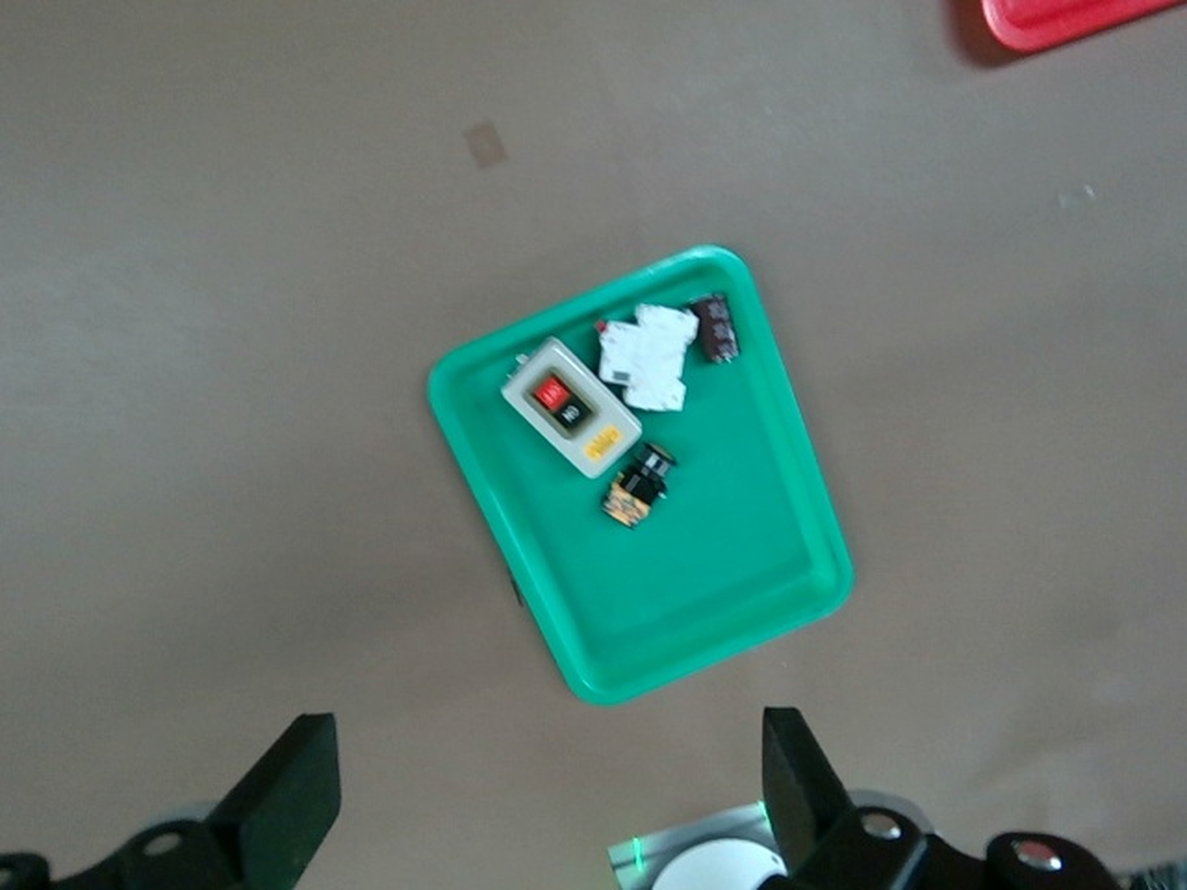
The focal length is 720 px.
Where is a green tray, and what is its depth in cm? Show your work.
Pixel: (724, 592)
Edges: (572, 299), (726, 658)
Span in the image = √((726 − 572)² + (658 − 299)²) = 391 px
Actual span ≈ 33.0 cm
Distance from the camera = focal length × actual span / span in the image = 720 × 33.0 / 391 = 60.8 cm
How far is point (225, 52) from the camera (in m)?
0.50
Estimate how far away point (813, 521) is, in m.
0.61
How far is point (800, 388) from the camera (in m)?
0.60
